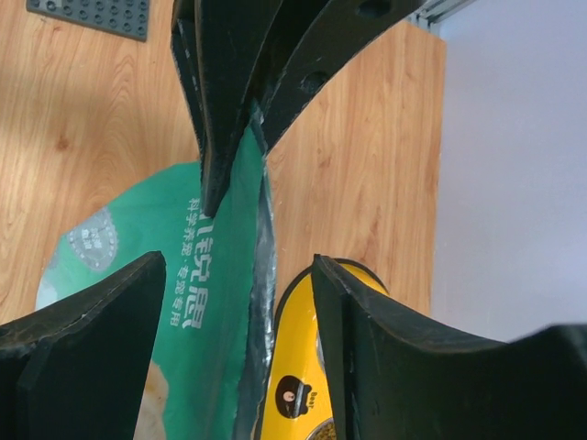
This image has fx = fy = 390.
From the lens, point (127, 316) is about 10.5 cm away.
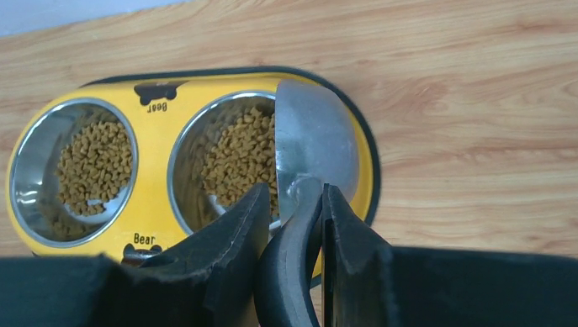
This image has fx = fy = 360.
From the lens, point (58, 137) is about 37.3 cm away.
